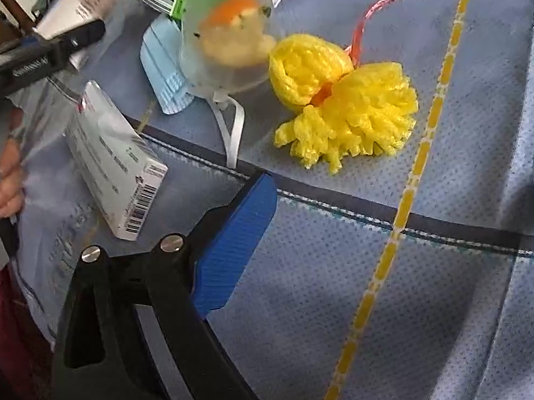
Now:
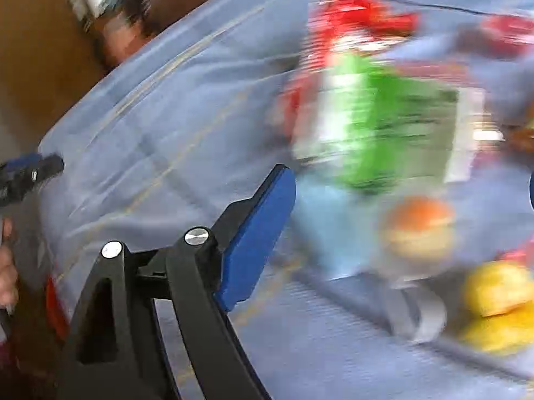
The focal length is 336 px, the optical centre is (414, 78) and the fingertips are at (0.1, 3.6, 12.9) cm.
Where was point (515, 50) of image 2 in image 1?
out of view
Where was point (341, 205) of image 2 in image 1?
[176, 34]
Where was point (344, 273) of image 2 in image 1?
[179, 105]
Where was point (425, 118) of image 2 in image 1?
out of view
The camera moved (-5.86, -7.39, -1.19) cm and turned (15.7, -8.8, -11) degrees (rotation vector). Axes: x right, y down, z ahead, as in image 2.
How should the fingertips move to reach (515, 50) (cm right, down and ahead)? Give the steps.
Match in image 1: out of view, so can't triangulate
Depth by eye ~ 29.2 cm
Right of the camera ~ 9.1 cm
Down from the camera ~ -2.5 cm
Offset = (right, down, depth) - fingertips = (9.1, -2.5, 29.2) - (0.1, 3.6, 12.9) = (9.0, -6.1, 16.3) cm
Between the fingers? no
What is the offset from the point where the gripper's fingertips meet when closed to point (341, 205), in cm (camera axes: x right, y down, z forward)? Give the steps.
Match in image 1: (176, 34)
Lens distortion: too large to triangulate
Depth by eye ~ 17.6 cm
Right of the camera ~ -4.1 cm
Down from the camera ~ 7.2 cm
Offset = (right, down, depth) - fingertips = (-4.1, 7.2, 17.6) - (0.1, 3.6, 12.9) = (-4.2, 3.6, 4.7) cm
Between the fingers? no
